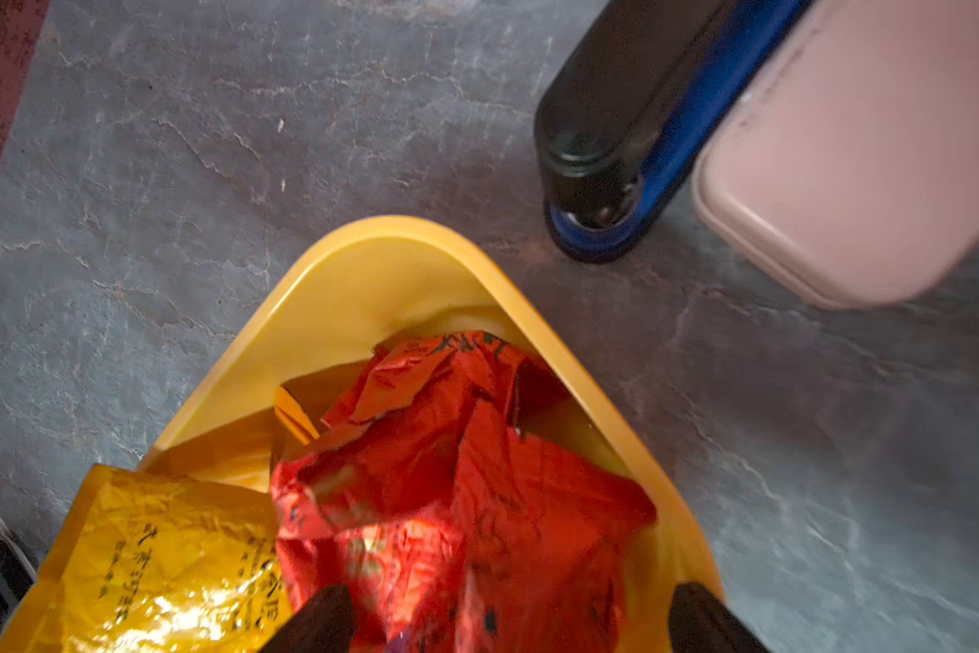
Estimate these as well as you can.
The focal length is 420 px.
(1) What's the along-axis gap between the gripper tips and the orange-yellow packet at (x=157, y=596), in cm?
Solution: Around 3 cm.
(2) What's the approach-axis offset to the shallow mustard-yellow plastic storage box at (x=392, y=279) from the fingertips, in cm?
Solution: Around 8 cm.
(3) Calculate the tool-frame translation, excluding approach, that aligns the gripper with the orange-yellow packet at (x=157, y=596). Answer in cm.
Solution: 11 cm left, 3 cm down.
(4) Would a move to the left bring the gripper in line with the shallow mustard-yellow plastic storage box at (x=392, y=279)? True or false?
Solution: True.
